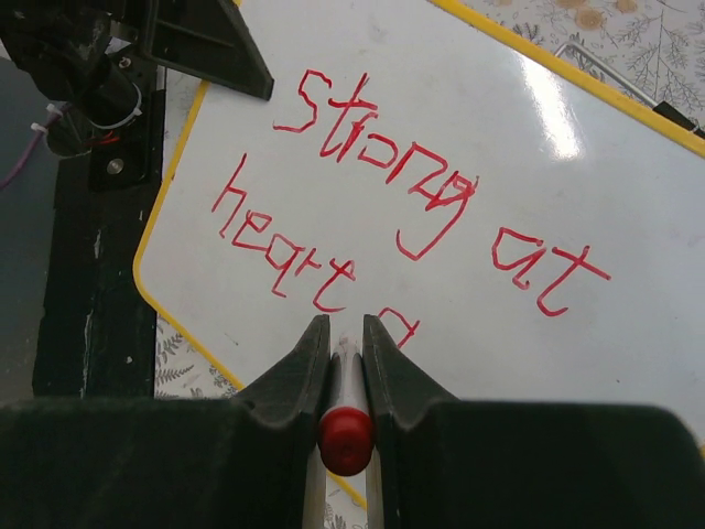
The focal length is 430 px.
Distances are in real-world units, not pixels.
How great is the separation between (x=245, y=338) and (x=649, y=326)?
0.238 meters

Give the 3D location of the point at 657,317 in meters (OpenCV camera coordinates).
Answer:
(0.142, 0.023, 0.199)

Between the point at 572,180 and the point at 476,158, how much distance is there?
47mm

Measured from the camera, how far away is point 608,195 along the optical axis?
200 mm

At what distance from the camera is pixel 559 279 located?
0.214 meters

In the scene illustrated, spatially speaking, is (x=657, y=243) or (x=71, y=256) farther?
(x=71, y=256)

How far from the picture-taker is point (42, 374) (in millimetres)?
397

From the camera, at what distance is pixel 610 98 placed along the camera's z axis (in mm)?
192

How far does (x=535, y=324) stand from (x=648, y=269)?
56mm

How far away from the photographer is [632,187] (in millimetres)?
195

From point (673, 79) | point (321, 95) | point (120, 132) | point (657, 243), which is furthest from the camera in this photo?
point (120, 132)

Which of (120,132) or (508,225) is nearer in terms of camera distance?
(508,225)

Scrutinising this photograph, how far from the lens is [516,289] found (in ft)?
0.733

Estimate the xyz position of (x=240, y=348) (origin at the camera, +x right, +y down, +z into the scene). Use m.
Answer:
(-0.079, 0.056, 0.304)

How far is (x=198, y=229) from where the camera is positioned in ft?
0.996

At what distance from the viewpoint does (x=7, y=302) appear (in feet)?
1.416

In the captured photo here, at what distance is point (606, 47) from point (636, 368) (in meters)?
0.365

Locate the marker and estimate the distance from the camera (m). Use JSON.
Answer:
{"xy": [346, 430], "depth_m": 0.076}
